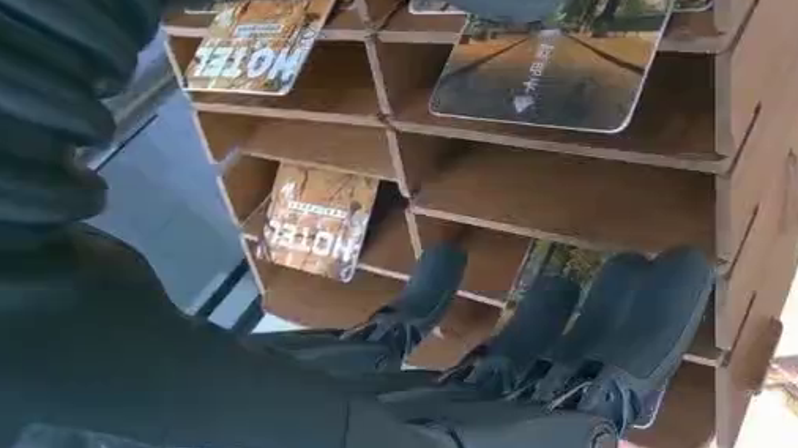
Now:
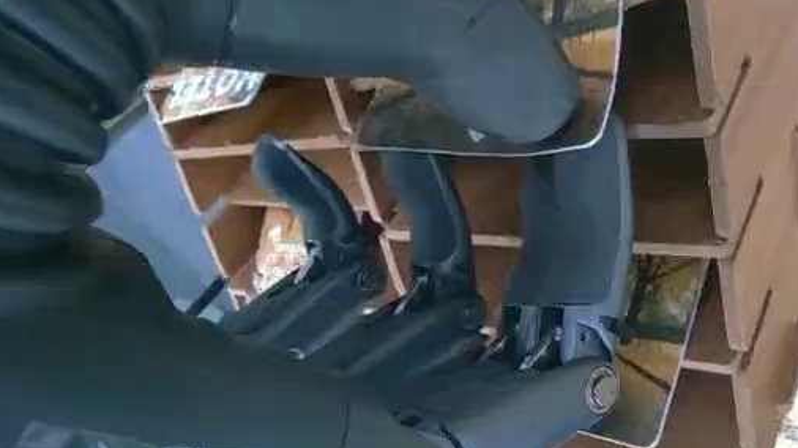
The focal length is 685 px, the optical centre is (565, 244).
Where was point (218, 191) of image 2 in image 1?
[234, 141]
